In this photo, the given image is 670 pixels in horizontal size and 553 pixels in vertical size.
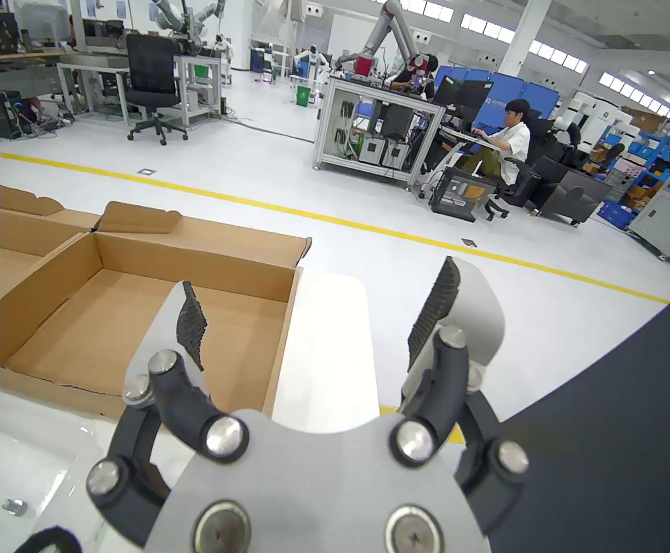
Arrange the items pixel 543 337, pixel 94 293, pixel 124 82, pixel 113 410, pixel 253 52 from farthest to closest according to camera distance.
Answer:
pixel 253 52 > pixel 124 82 > pixel 543 337 > pixel 94 293 > pixel 113 410

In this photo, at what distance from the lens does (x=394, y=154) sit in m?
2.968

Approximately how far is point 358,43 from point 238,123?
138.98 inches

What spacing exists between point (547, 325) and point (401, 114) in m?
2.863

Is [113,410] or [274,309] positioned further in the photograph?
[274,309]

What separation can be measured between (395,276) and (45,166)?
305.2 centimetres

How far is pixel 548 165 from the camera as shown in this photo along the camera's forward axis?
3033mm

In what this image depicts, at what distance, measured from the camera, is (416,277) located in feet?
5.801

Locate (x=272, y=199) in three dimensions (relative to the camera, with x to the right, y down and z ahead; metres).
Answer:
(-0.438, -0.616, 2.244)

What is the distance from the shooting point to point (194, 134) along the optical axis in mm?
3227

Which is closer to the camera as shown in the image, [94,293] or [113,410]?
[113,410]

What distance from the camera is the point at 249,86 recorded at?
572.0 cm

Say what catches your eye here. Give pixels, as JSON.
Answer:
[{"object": "small bolt", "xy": [12, 507]}]

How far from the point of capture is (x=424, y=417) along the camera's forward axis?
64 mm

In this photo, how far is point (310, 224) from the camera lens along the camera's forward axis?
204.1 cm

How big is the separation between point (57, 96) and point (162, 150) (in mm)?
2310

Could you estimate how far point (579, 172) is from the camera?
9.679 ft

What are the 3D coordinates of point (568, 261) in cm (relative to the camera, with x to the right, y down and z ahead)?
(264.6, -8.8, 247.4)
